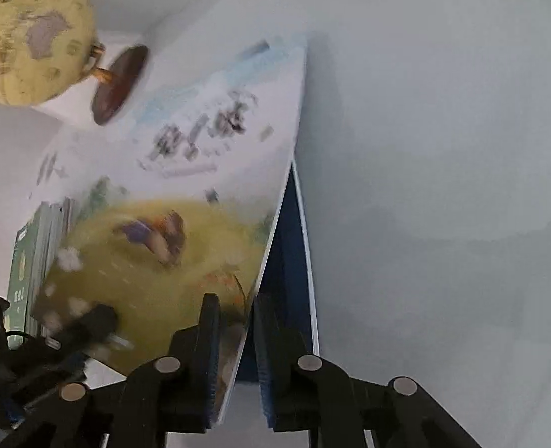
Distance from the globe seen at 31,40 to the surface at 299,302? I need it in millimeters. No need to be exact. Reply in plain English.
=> Measured point to point, the surface at 299,302 and the globe seen at 31,40 are 363 mm apart.
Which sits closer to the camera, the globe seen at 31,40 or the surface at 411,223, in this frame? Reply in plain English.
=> Of the globe seen at 31,40 and the surface at 411,223, nearest the camera position is the surface at 411,223.
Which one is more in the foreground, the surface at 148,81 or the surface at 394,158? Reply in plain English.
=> In the depth comparison of the surface at 148,81 and the surface at 394,158, the closer one is the surface at 394,158.
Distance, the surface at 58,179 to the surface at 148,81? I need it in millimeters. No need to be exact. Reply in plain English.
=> The real-world distance between the surface at 58,179 and the surface at 148,81 is approximately 301 mm.
